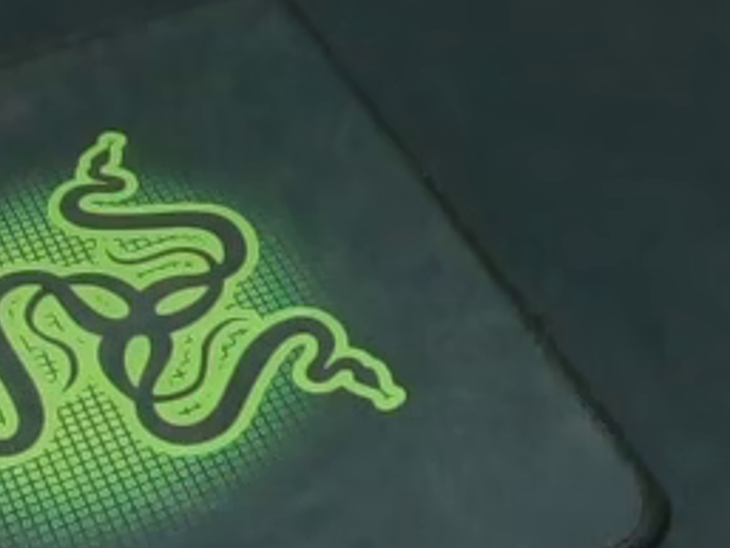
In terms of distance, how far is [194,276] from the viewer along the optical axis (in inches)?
20.34

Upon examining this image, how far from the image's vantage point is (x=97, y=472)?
1.526 feet

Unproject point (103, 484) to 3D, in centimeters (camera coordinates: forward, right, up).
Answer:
(46.3, -7.0, -5.7)

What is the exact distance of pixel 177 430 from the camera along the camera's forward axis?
18.67 inches

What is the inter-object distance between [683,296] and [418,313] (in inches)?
3.05

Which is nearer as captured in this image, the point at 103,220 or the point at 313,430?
the point at 313,430

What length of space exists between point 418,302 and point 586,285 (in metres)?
0.05

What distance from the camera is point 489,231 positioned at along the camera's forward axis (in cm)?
52.9

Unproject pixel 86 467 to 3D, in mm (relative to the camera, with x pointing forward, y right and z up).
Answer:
(467, -76, -52)

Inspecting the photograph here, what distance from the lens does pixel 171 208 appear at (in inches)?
21.19

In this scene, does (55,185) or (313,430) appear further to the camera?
(55,185)

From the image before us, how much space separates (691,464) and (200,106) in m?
0.21

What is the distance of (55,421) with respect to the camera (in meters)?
0.48

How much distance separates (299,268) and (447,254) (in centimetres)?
4.5

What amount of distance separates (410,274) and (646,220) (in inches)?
2.97

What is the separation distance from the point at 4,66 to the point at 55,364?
14.2 cm

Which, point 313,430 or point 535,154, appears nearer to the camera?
point 313,430

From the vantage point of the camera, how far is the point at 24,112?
57.5cm

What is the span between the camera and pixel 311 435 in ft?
1.55

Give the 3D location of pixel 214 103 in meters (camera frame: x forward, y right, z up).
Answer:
(0.574, -0.050, 0.056)

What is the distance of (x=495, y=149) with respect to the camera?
556mm
